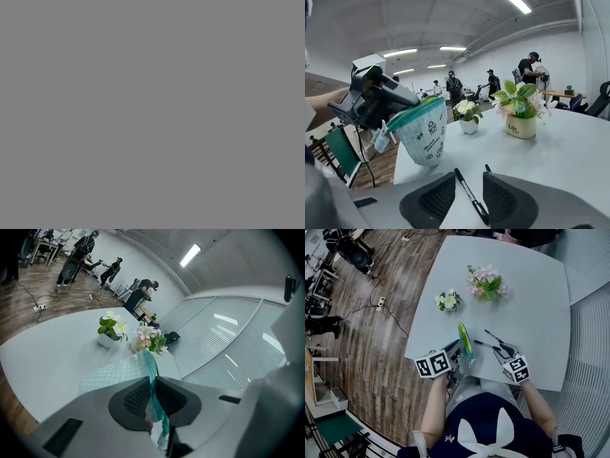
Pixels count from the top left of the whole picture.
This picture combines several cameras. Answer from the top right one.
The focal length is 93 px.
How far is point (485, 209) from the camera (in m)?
0.135
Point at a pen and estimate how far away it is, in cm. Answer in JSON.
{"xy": [470, 194], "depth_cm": 16.3}
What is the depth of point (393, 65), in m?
3.650
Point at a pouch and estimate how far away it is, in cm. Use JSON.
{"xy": [423, 132], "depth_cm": 17.5}
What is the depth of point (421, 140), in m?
0.178
